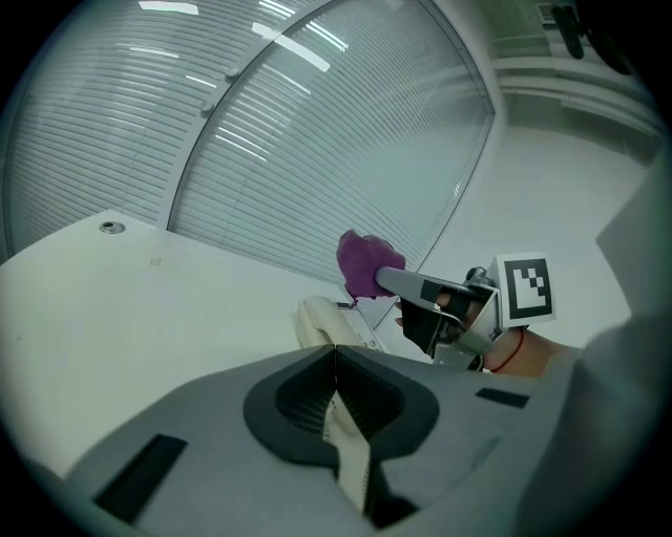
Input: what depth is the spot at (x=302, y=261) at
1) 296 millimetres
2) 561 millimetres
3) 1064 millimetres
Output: 2
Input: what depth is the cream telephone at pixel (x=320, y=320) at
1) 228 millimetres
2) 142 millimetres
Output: 1
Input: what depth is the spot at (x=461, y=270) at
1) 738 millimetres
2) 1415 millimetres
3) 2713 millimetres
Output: 1
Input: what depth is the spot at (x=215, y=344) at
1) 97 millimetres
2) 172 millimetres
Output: 2
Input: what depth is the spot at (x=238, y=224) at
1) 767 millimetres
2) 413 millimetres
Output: 2
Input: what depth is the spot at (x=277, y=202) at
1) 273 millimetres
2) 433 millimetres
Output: 2
